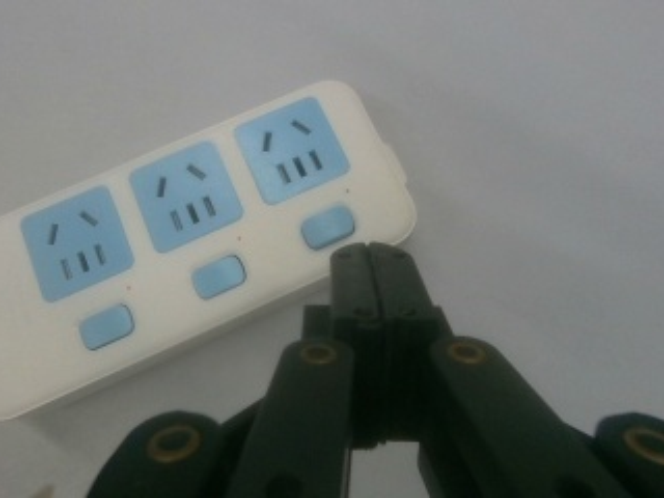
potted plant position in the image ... not visible
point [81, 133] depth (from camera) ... 20 centimetres
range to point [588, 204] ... 19 centimetres
